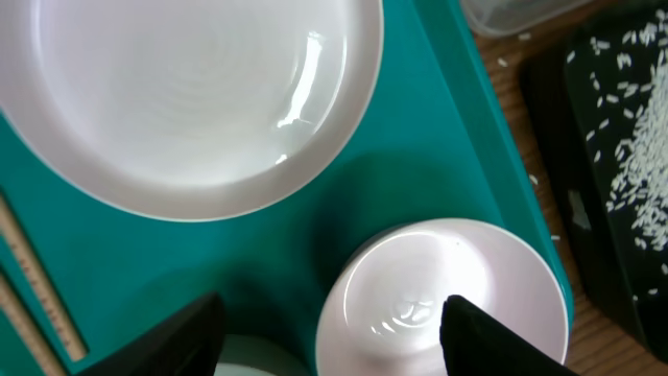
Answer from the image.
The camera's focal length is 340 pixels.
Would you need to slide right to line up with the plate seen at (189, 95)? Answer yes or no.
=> No.
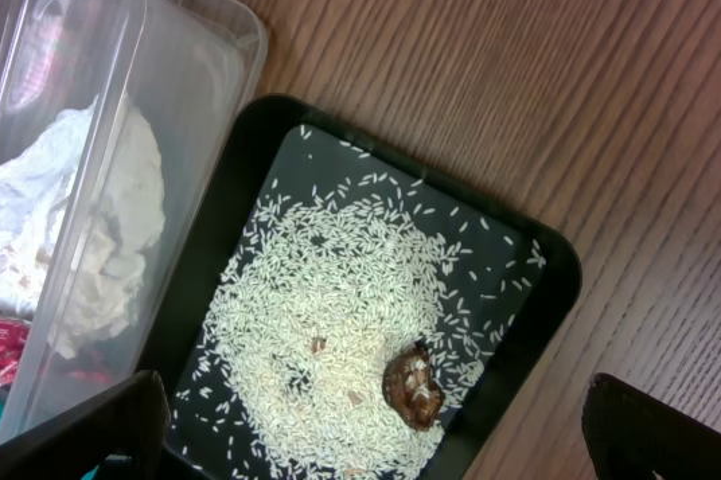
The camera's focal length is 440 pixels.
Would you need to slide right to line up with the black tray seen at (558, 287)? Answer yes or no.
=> Yes.
